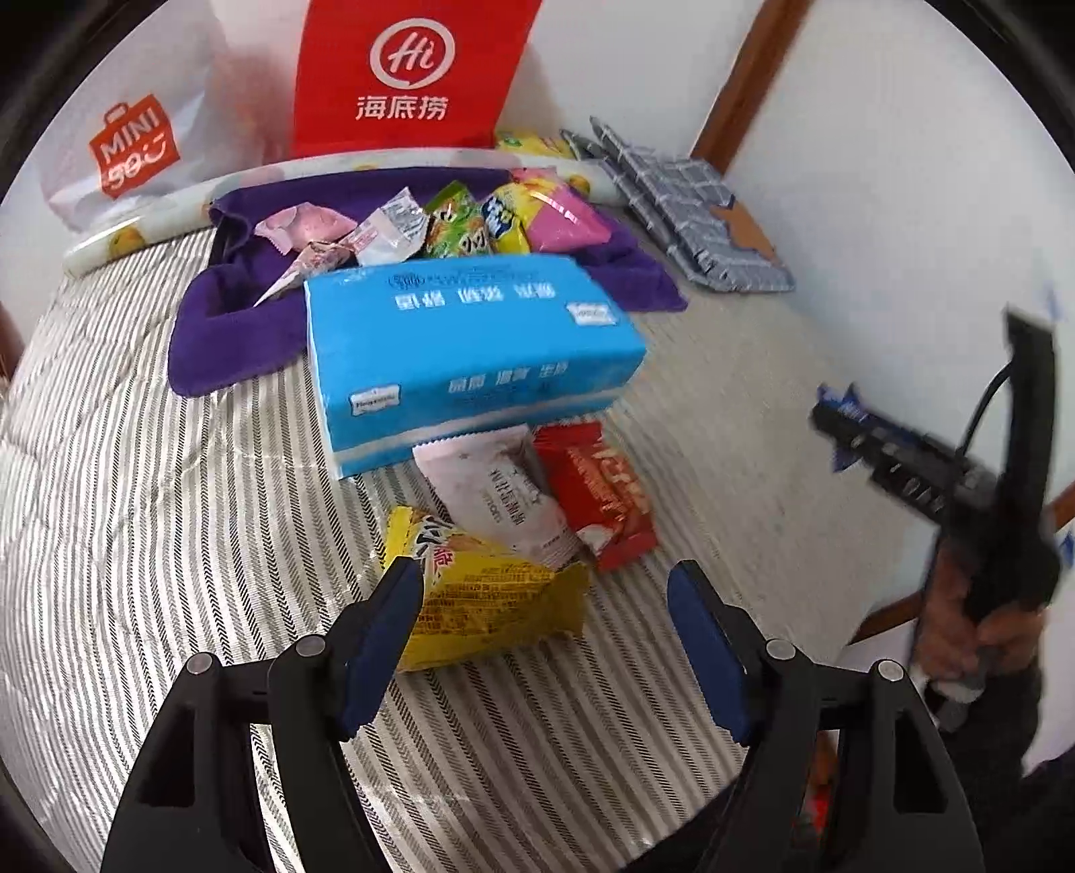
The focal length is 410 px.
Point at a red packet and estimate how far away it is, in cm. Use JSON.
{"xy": [595, 494], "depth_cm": 17.4}
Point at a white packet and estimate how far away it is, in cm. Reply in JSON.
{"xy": [501, 494], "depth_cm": 16.7}
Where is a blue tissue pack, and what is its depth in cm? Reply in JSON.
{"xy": [471, 350], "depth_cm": 15.7}
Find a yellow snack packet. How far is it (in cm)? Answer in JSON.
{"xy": [488, 595], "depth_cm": 12.7}
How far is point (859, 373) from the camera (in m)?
0.505
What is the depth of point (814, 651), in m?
0.192
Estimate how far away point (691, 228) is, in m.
0.386
